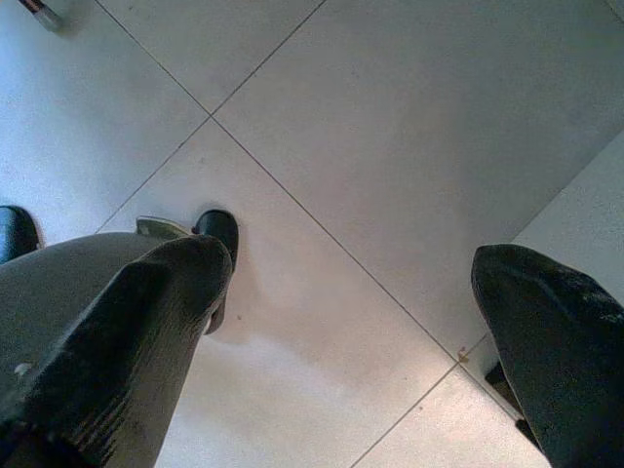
**Does pixel (389, 96) fall at a range of less than 0.3 meters from the camera?
A: No
B: Yes**
A

**What is the direct line distance between pixel (308, 113) and pixel (389, 96)?
A: 0.259 meters
B: 0.125 meters**
B

**Not the pixel distance, the real one: how far is pixel (184, 187) from pixel (229, 175)?
A: 0.203 meters
B: 0.143 meters
C: 0.100 meters
D: 0.070 meters**
D

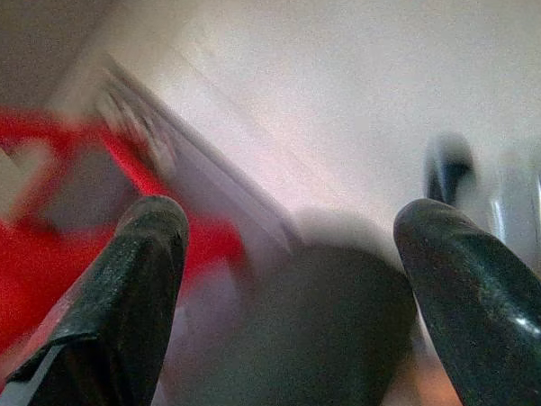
**Does pixel (253, 160) fall at a range of less than 0.5 meters from the camera?
A: Yes
B: No**
B

**What is the direct line distance between pixel (73, 85) and pixel (265, 212)?
A: 1.239 meters
B: 0.575 meters**
B

**Not the pixel distance, the real one: how far is pixel (253, 160) from pixel (421, 249)?
A: 1.090 meters
B: 0.633 meters**
B

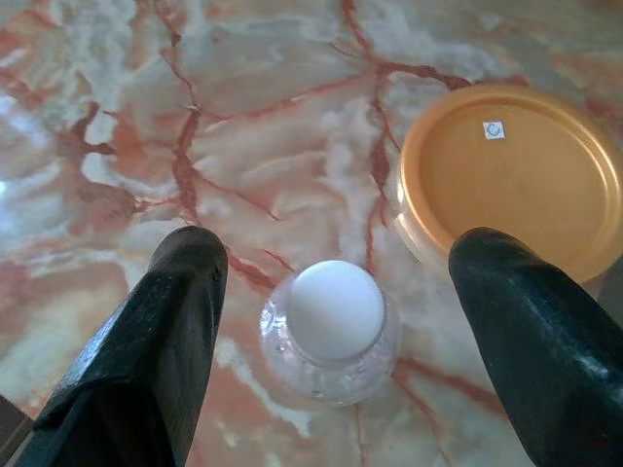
**Does pixel (58, 97) fall at a range of less than 0.1 meters from the camera?
A: Yes
B: No**
B

**What is the direct line distance between pixel (41, 143) and pixel (396, 285)?
A: 0.900 meters
B: 1.624 meters
C: 0.276 meters
D: 0.499 meters**
C

**Not the pixel distance, the real one: how far is pixel (552, 279) from pixel (348, 323)?
A: 0.113 meters
B: 0.012 meters
C: 0.025 meters
D: 0.053 meters**
D

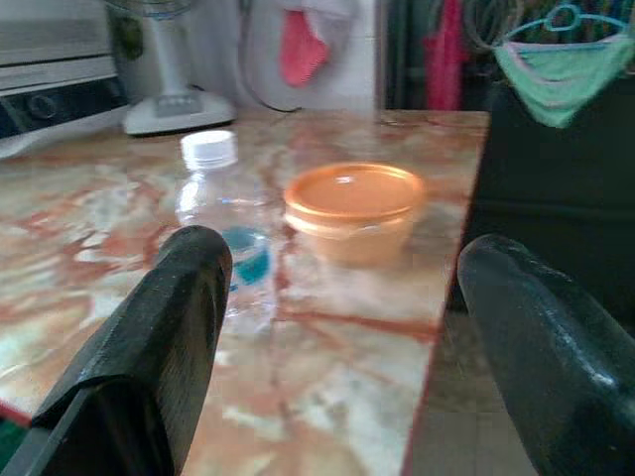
**Does pixel (32, 226) fall at a range of less than 0.28 meters from the camera?
A: No
B: Yes**
A

**What is the direct line distance between pixel (537, 416) and pixel (441, 267)?
A: 0.523 meters
B: 0.273 meters**
B

**Not the pixel distance, the real one: how far is pixel (542, 338) from pixel (430, 258)?
A: 0.177 meters
B: 0.288 meters**
B

